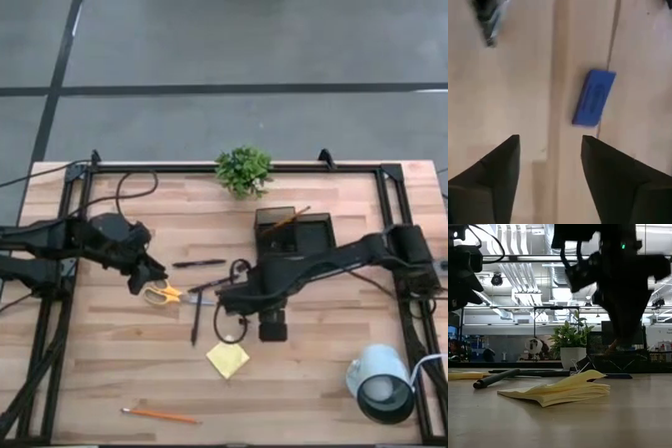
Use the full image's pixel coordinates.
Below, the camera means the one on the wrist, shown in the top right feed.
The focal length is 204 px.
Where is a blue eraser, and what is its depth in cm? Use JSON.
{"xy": [592, 97], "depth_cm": 15.8}
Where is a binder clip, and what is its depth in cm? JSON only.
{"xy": [486, 20], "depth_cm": 10.4}
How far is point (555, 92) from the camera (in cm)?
15.8
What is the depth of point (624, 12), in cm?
14.0
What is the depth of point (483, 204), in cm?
5.0
